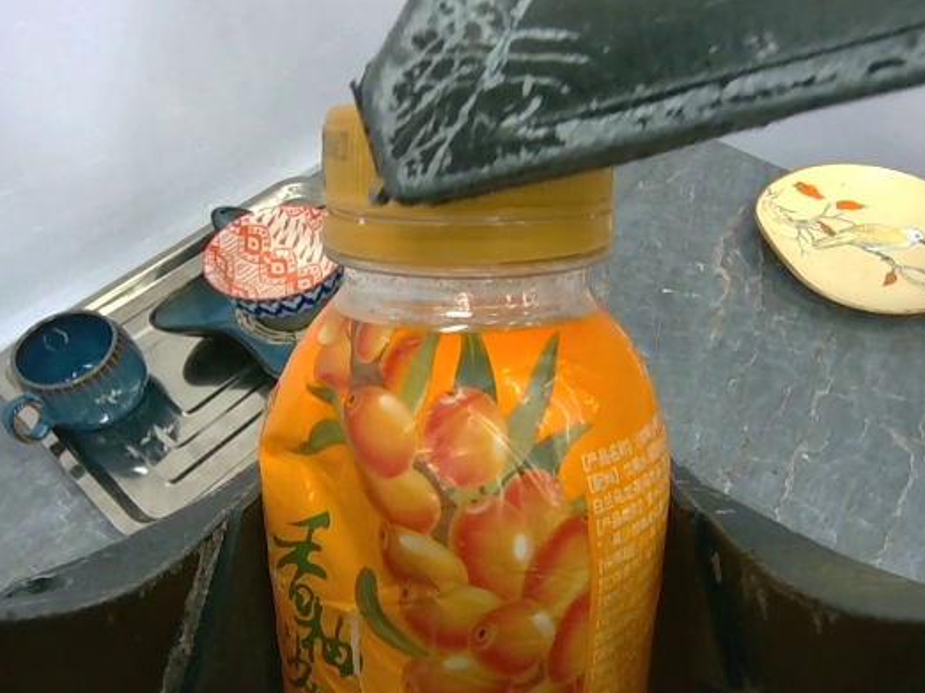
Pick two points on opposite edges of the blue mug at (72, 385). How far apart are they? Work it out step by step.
True size ≈ 9.1 cm
Edge pixels: (59, 314), (81, 429)
Size in pixels = √((81 - 59)² + (429 - 314)²) = 117 px
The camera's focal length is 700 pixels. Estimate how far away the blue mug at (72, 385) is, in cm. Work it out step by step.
Depth = focal length × true size / size in pixels = 700 × 9.1 / 117 = 54.4 cm
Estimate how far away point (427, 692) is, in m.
0.085
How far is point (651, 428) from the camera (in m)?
0.096
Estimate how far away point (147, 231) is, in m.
0.670
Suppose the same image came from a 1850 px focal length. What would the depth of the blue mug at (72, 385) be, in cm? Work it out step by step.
Depth = focal length × true size / size in pixels = 1850 × 9.1 / 117 = 143.9 cm
